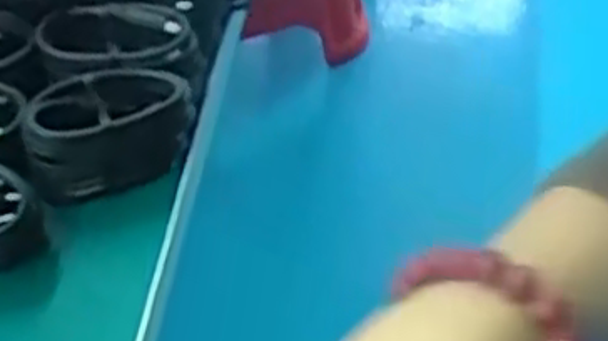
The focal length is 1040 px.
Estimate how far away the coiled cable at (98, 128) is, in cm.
47.0
